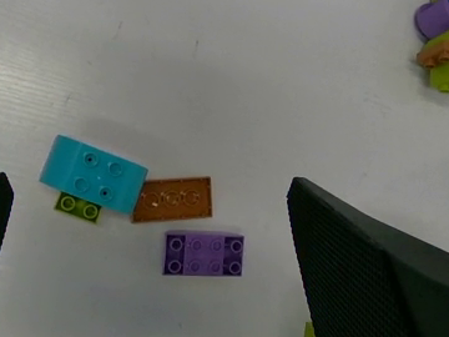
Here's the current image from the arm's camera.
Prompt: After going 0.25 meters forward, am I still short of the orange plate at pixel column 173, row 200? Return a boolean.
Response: false

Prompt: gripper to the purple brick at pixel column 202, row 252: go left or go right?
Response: right

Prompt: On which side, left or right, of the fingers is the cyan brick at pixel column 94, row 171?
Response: left

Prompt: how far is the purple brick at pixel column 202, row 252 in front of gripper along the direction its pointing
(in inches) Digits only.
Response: 3.2

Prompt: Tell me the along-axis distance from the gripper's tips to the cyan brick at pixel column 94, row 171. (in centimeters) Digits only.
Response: 8.5

